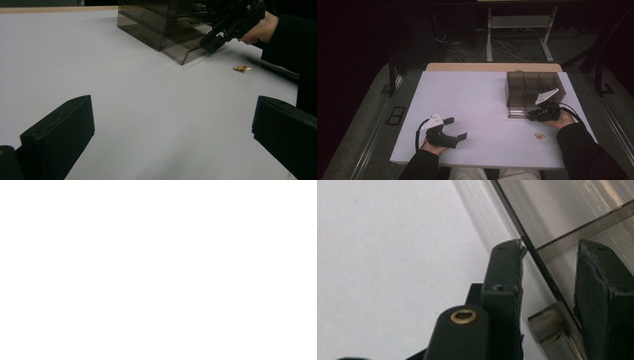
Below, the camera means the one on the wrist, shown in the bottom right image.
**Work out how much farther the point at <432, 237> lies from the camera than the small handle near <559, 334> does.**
27 mm

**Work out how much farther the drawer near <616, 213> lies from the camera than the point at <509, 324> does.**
52 mm

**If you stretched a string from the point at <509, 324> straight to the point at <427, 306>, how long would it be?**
63 mm

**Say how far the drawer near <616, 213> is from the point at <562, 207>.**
22 mm

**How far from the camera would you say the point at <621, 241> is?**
120 mm

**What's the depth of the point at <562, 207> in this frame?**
127 mm

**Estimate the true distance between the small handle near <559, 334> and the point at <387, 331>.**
64 mm

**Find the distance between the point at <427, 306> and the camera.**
127 mm

